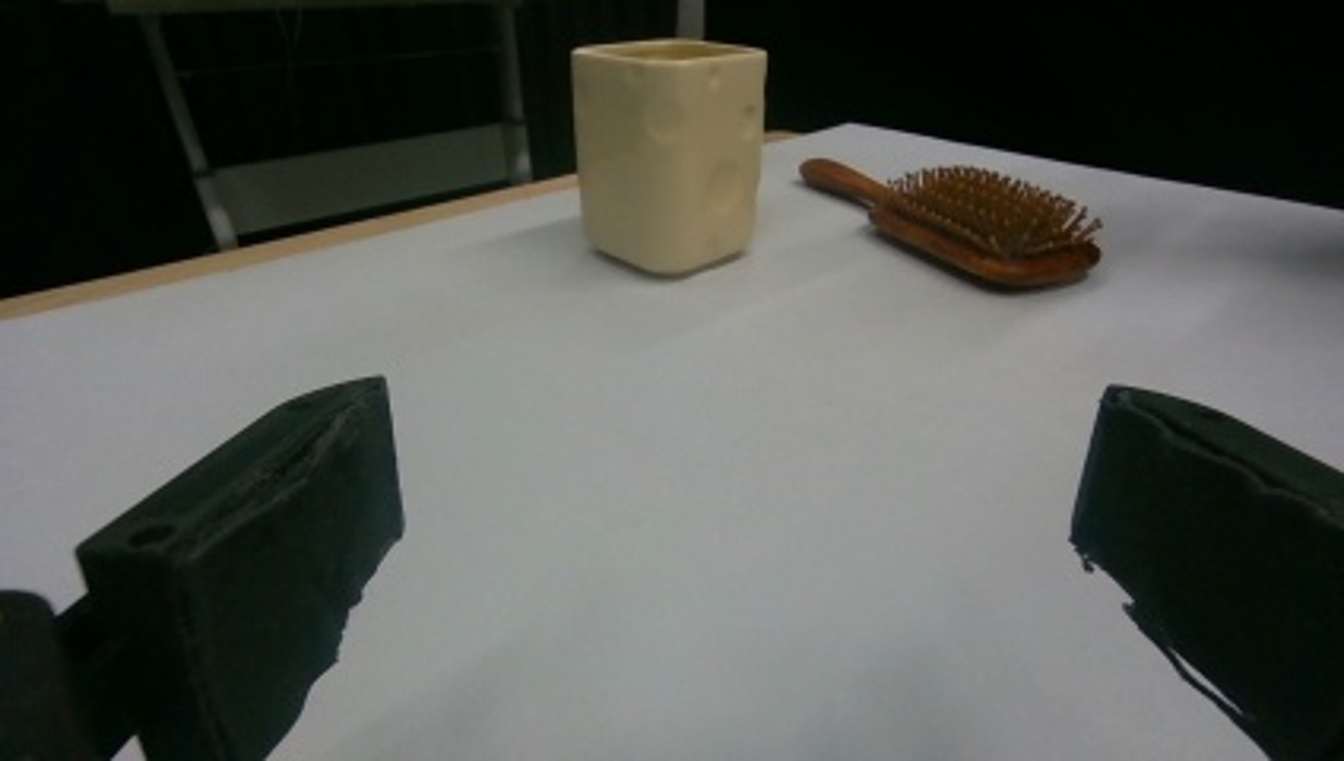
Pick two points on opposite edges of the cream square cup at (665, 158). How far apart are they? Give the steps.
Real size ~ 9.8 cm
Edges: (578, 158), (759, 158)
Apparent size = 759 - 578 = 181 px
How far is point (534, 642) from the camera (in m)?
0.18
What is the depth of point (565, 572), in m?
0.20
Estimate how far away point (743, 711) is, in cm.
16.2
